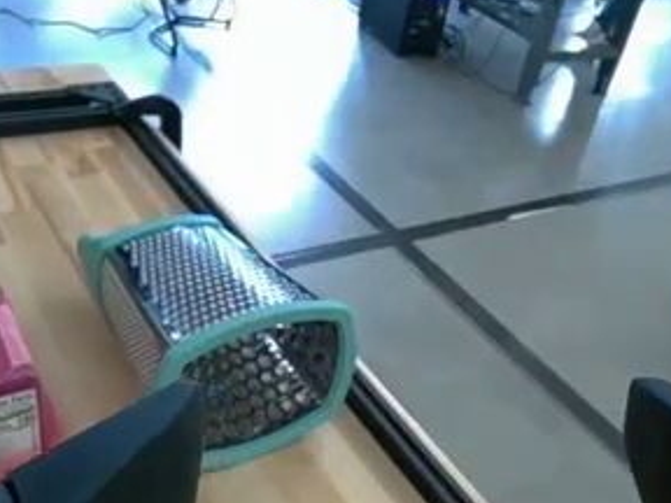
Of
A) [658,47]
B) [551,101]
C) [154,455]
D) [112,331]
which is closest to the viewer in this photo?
[154,455]

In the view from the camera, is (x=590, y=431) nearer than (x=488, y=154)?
Yes

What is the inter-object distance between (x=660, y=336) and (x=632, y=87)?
216.9 centimetres

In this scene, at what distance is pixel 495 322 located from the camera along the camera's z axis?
2.164m

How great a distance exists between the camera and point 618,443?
1.847 m

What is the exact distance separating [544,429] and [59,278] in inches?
56.98

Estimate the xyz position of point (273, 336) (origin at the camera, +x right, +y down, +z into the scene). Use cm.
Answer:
(-4.8, 6.7, 59.5)

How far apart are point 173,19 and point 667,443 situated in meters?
3.392

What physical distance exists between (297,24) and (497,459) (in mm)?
2691

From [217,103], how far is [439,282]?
4.061 feet

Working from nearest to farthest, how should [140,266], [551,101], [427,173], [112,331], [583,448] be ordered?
[140,266], [112,331], [583,448], [427,173], [551,101]

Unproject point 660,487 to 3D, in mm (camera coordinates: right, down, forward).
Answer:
(42, 31, 95)

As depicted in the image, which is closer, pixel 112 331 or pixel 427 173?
pixel 112 331

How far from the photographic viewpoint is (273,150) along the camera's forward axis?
2766mm

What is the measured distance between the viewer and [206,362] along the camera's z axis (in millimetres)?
568

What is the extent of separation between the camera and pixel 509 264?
2418mm

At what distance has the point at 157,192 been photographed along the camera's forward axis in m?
0.829

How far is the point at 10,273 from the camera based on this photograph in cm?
68.1

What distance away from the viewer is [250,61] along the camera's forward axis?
3.371 m

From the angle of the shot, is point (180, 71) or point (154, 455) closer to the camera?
point (154, 455)

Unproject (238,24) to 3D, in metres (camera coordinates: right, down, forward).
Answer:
(-0.456, -1.077, 3.680)

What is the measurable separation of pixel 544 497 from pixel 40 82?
133.5cm

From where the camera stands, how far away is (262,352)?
0.597m
